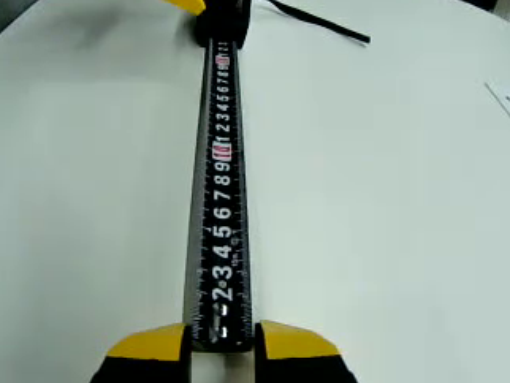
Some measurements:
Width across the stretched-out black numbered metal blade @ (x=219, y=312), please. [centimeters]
Approximately 2.5cm.
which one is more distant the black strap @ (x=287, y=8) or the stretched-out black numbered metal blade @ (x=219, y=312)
The black strap sits farther back.
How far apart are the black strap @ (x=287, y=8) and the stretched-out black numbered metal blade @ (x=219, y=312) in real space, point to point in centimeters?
Roughly 33.7cm in a straight line.
